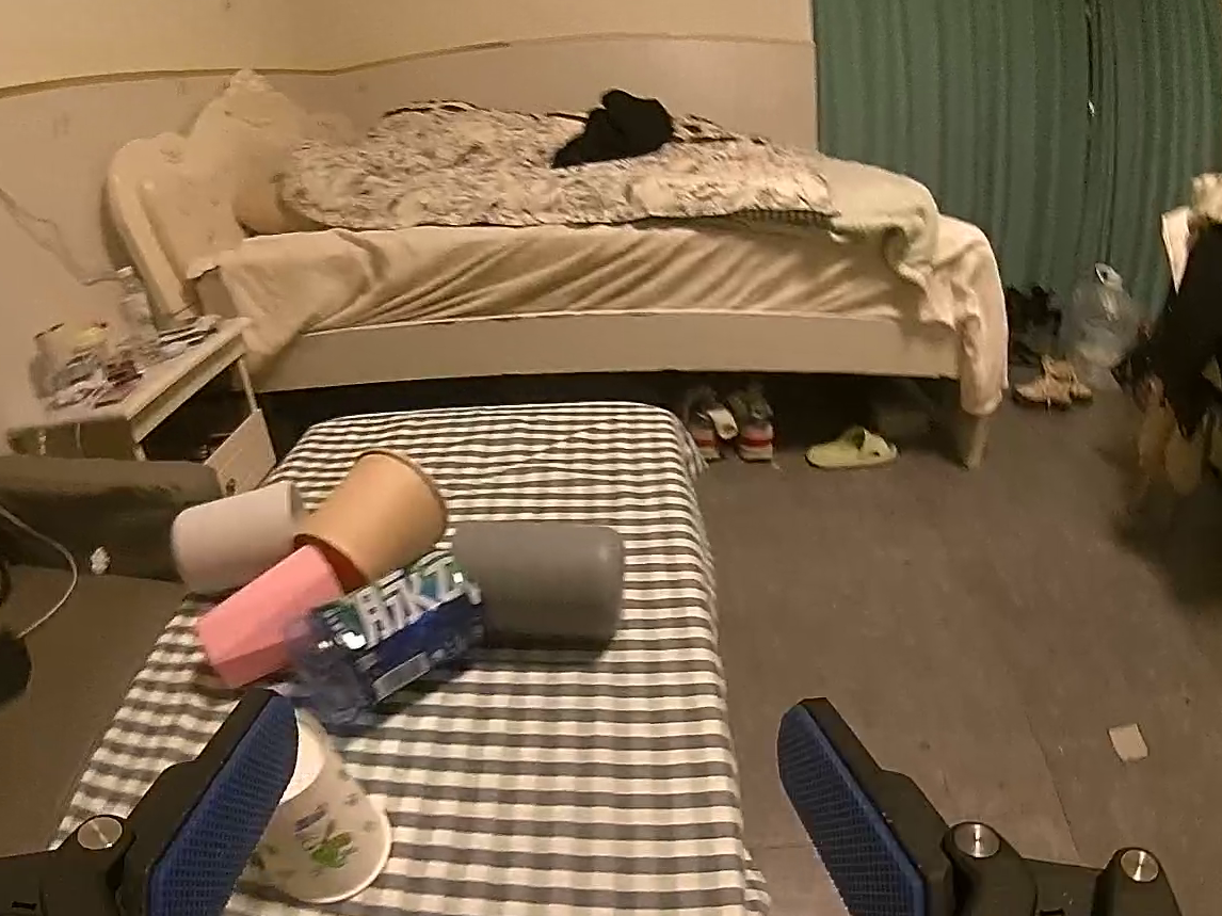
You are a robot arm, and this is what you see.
Q: Sliding the grey cylinder at <549, 582> straight sideways in the image until it meets the pink cup, which direction would it travel: left or right?
A: Left.
Q: Which direction, right or left, would the grey cylinder at <549, 582> need to go to end up on the other side of the pink cup as seen by the camera?
A: Left.
Q: If you covered the left half of this photo with your hand, would most of the blue bottle at <383, 636> still be visible?
A: No.
